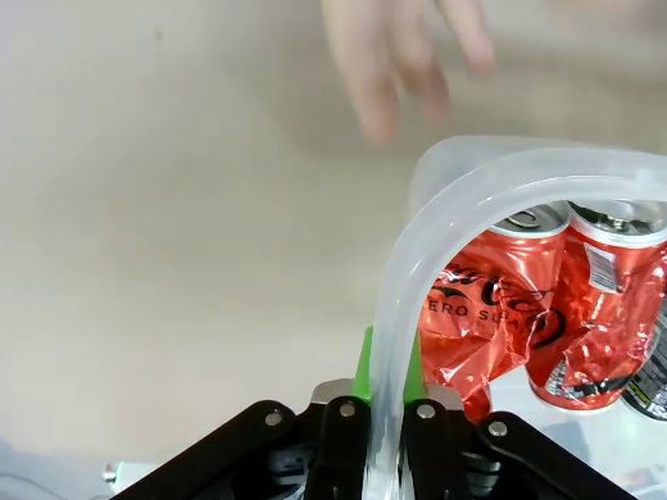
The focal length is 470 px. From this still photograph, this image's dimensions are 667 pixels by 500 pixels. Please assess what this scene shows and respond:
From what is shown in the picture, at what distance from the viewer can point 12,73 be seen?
0.27 metres

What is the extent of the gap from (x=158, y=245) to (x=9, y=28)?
0.21 meters

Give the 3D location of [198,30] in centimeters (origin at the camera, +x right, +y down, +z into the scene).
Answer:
(-9.0, -14.2, 27.2)

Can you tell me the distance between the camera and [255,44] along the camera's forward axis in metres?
0.28

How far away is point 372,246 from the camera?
0.35 metres

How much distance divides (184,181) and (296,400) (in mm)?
233

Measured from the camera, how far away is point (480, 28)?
281 millimetres

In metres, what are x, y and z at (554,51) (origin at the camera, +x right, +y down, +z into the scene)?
(0.159, -0.144, 0.290)

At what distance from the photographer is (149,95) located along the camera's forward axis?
0.29 meters

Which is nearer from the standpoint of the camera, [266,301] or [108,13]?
[108,13]

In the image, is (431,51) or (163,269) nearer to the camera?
(431,51)

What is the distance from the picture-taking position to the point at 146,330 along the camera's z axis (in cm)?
37.9

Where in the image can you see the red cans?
(599,317)

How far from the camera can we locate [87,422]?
0.43 metres

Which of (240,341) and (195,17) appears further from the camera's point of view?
(240,341)

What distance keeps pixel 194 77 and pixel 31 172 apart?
0.15 metres

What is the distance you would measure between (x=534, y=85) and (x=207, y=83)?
23.0 cm

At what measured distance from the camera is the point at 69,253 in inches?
13.38
